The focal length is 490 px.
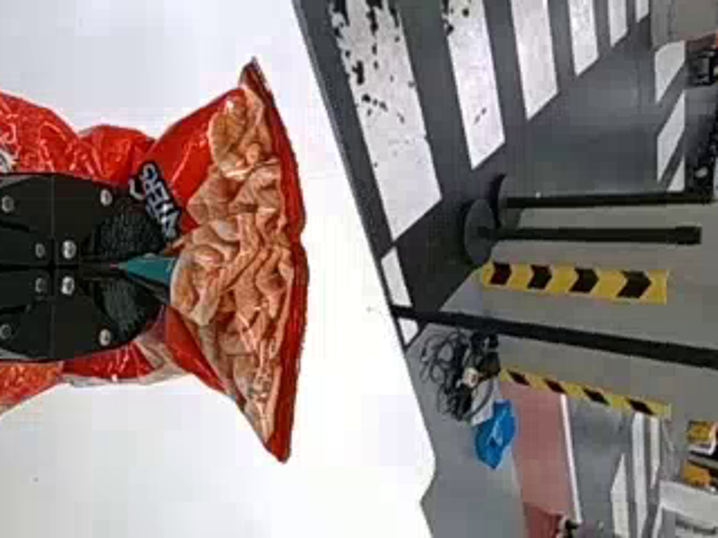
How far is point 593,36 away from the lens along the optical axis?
373.3 centimetres

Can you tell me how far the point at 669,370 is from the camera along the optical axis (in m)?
2.173

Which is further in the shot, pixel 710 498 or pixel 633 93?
pixel 710 498

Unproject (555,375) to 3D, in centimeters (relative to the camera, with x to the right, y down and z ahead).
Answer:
(97.6, 53.5, 252.7)

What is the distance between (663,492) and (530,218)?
7.586m

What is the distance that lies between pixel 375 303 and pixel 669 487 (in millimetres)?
9601

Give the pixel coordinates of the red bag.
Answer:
(245,258)

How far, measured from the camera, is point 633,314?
6.993 ft

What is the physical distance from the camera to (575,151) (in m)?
3.614

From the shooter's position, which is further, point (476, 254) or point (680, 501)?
point (680, 501)

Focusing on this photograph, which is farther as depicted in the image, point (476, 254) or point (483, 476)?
point (483, 476)

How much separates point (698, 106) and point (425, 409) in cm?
848.4

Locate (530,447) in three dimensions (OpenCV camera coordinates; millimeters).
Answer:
(1132, 1189, 3339)

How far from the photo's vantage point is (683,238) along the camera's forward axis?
6.236 feet

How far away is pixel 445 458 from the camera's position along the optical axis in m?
2.404

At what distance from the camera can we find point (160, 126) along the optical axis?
36.8cm

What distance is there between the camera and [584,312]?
2.255m

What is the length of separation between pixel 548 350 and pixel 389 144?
4.408ft
